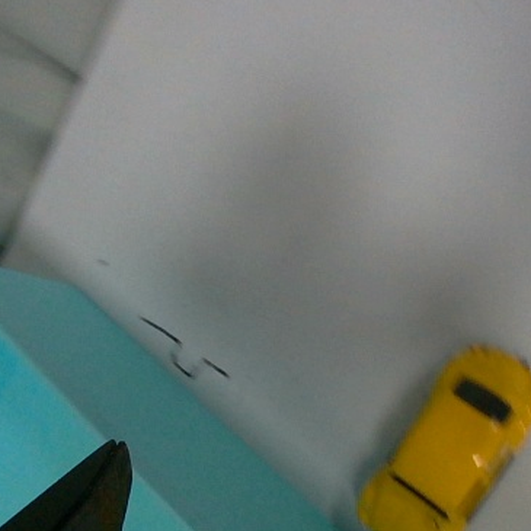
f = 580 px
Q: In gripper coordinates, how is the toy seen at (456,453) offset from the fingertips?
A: Right 0.055 m, down 0.097 m, forward 0.103 m.
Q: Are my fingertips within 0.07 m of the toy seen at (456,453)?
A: No.
